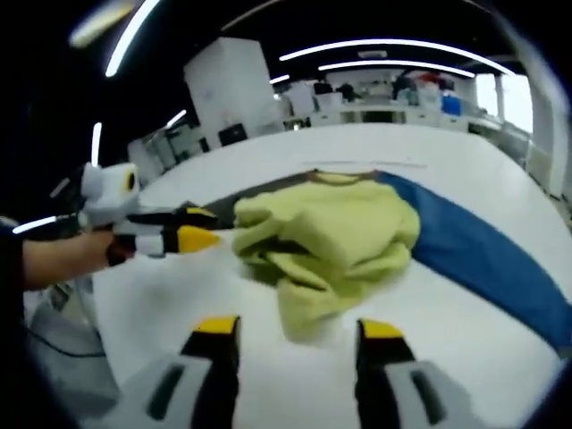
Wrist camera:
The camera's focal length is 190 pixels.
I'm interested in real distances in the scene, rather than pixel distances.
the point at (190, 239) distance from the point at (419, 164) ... 44.0 cm
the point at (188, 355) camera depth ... 5.9 cm
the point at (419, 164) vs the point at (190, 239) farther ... the point at (419, 164)
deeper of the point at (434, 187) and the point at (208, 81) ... the point at (208, 81)
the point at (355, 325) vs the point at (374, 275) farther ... the point at (374, 275)
